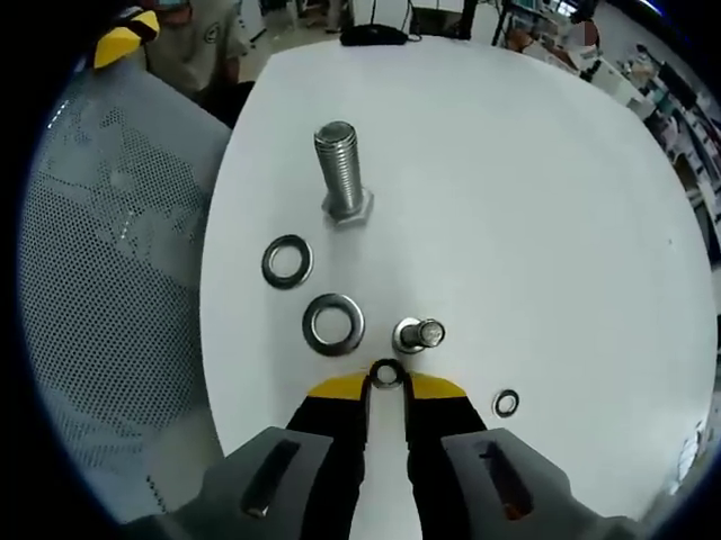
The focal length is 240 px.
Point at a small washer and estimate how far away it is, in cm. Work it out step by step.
Pixel: (341, 303)
Edges: (333, 294), (333, 356)
Size in the image = 356 − 294 = 62 px
True size ≈ 3.7 cm
Depth = focal length × true size ÷ size in the image = 240 × 3.7 ÷ 62 = 14.3 cm
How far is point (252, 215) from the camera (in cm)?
16.0
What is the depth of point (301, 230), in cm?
15.5
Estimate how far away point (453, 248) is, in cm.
14.9
